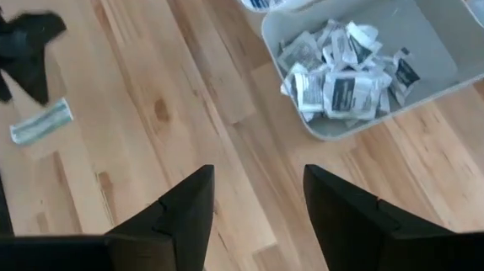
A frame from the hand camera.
Which way, left or right, should the grey rectangular plastic tray at (434,73) be dragged across the image to reach the green-and-white strip packet?
Left
Assuming the green-and-white strip packet stays put, should the grey rectangular plastic tray at (434,73) be carried down or up in the picture to reach it?
Down
